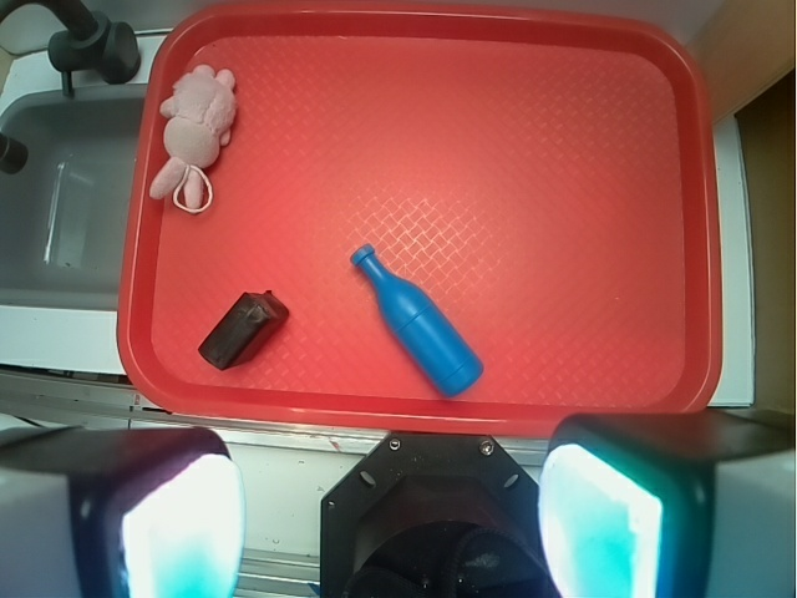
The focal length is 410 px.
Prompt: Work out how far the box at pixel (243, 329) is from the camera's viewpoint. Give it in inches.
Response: 9.9 inches

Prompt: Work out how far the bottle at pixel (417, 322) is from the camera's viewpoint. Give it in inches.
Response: 10.5 inches

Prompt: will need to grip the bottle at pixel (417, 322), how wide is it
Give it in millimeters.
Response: 33 millimeters

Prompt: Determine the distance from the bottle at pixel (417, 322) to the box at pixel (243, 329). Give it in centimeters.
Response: 11.0 centimeters

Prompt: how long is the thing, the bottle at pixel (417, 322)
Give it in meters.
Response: 0.118 meters

